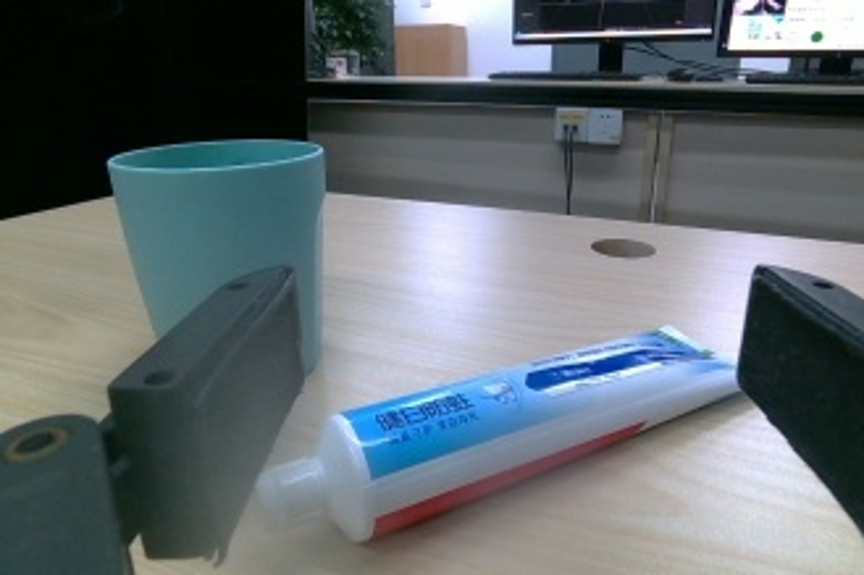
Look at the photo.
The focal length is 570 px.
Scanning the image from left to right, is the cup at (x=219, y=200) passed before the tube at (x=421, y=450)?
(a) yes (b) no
a
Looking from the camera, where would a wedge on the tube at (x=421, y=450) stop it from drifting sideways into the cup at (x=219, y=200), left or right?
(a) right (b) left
b
